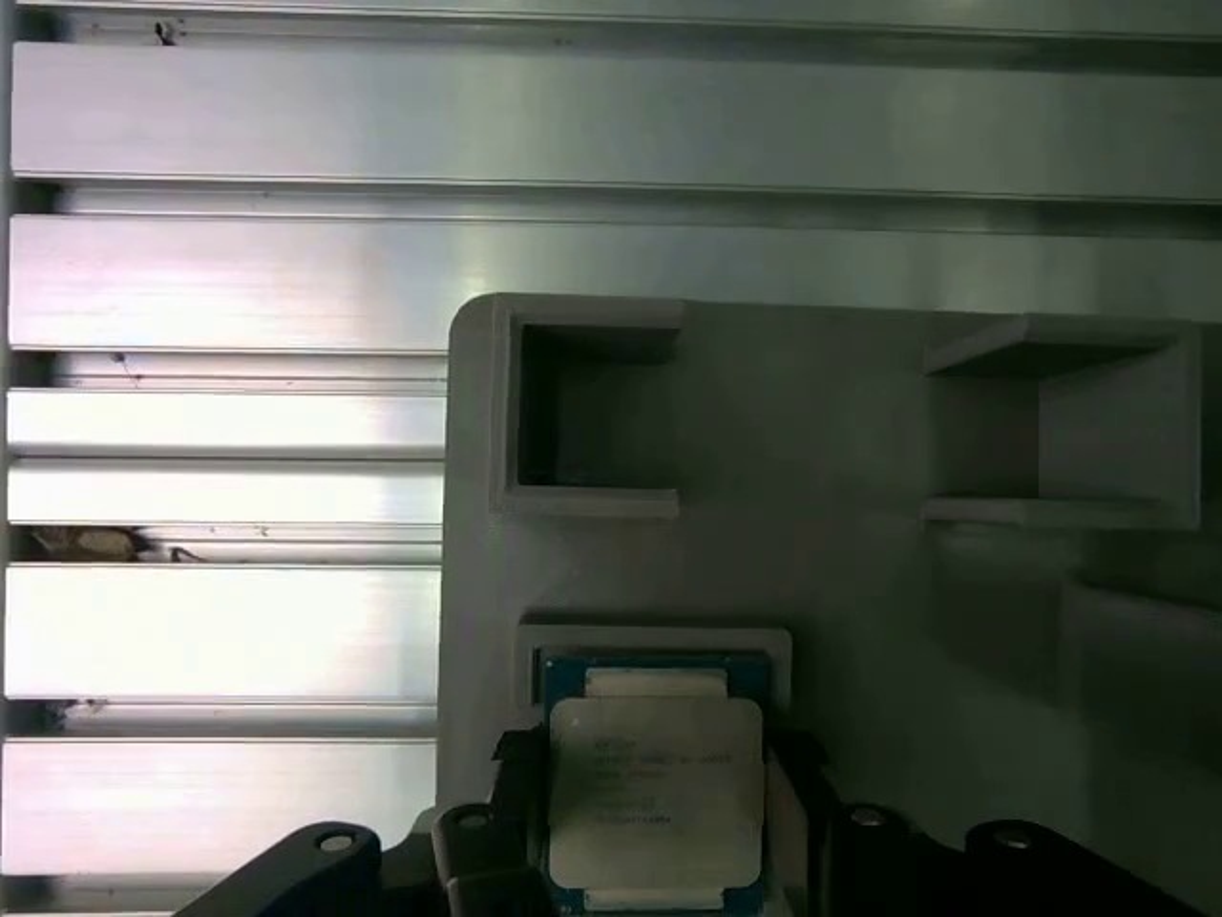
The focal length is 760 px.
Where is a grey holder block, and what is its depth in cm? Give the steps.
Location: (1079, 405)
Edges: (963, 419), (1200, 425)
Apparent size = √((1200 - 963)² + (425 - 419)²) = 237 px
Actual size ≈ 4.6 cm
Depth = focal length × actual size / apparent size = 760 × 4.6 / 237 = 14.8 cm
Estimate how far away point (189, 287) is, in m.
0.172
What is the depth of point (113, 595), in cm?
17.1
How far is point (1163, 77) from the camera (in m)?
0.180
